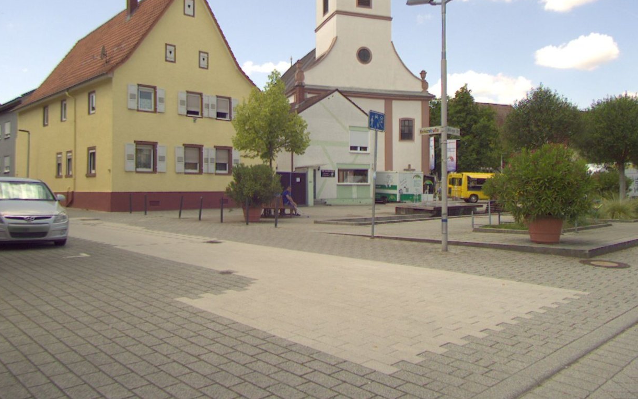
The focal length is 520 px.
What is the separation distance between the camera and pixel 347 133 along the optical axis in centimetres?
3839

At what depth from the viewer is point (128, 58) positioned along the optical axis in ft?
83.5

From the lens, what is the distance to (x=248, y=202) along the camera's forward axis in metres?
19.0

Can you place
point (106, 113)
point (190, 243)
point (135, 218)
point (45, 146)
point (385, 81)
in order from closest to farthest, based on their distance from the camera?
point (190, 243), point (135, 218), point (106, 113), point (45, 146), point (385, 81)

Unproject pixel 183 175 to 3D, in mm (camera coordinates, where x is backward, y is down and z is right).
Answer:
(-27840, -1274, -7421)

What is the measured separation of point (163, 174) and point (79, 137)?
5.58 metres

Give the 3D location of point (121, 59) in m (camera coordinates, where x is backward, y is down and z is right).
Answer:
(-24.96, -6.70, -9.83)

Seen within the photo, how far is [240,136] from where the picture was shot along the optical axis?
71.6ft

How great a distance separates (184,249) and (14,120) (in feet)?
120

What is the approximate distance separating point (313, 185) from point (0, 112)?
28374 millimetres

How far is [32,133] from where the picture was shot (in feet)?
111

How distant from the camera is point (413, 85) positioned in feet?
195

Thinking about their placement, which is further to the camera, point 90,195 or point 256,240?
point 90,195

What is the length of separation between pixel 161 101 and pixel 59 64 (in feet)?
53.2

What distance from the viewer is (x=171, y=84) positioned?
27196mm

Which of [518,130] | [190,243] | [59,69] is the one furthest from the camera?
[59,69]

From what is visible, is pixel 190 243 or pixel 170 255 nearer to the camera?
pixel 170 255

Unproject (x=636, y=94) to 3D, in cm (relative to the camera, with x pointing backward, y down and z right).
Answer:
(-2032, -387, 1205)

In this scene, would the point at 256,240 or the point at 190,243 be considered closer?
the point at 190,243

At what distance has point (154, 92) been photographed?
26.5 metres

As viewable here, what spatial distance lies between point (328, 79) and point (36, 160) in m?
31.9

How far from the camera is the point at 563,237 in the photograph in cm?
1232

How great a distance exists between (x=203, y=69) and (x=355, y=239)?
18984 mm
